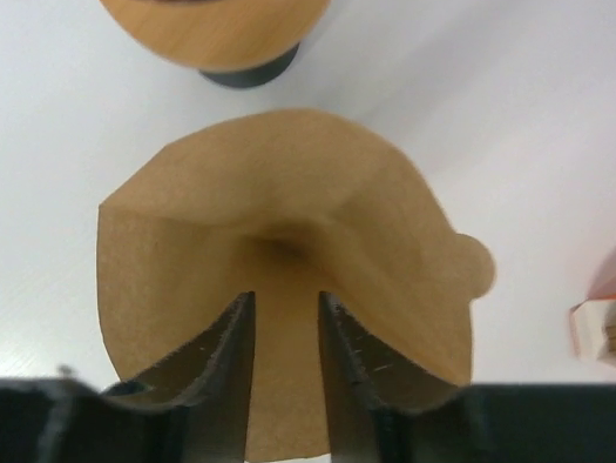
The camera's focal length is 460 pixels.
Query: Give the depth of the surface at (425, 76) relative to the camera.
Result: It's 35.3cm away.
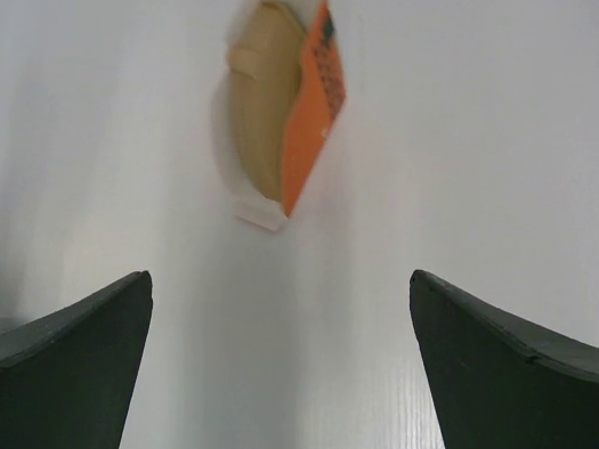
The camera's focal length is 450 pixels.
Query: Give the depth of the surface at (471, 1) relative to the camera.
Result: It's 43.8cm away.
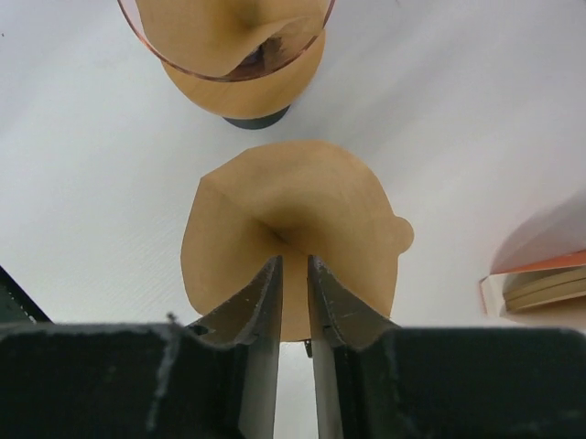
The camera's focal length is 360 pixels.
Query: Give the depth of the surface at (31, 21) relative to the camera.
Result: It's 37.2cm away.
